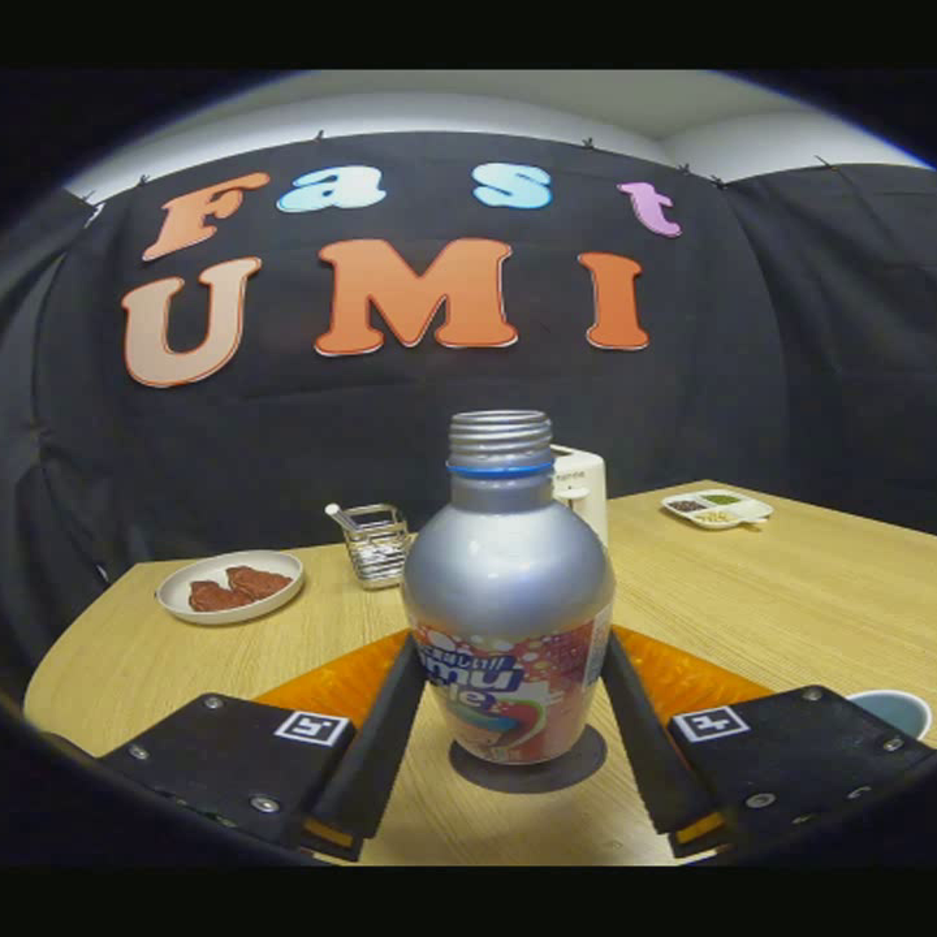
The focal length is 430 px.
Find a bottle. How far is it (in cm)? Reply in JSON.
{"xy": [508, 583], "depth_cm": 10.0}
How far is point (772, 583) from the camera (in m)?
0.368
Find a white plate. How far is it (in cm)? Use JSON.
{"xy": [722, 516], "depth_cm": 55.2}
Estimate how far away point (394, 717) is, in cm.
9.5
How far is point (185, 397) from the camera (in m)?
0.511
